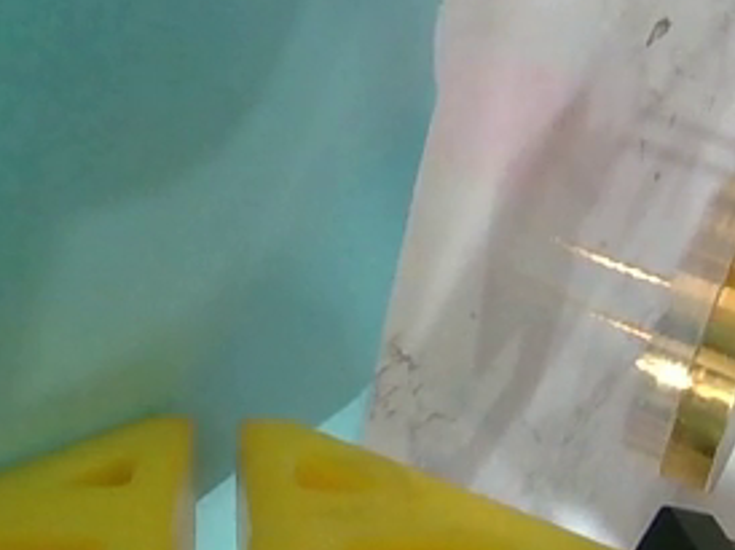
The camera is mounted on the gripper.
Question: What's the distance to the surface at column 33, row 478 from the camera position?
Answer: Roughly 7.6 centimetres

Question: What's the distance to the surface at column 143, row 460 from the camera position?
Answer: Roughly 8.0 centimetres

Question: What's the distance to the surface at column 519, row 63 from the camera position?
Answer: Roughly 15.4 centimetres

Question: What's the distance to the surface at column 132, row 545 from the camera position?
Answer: Roughly 6.9 centimetres

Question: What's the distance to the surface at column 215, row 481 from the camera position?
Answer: Roughly 10.6 centimetres

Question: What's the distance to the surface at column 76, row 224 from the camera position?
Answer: Roughly 7.4 centimetres

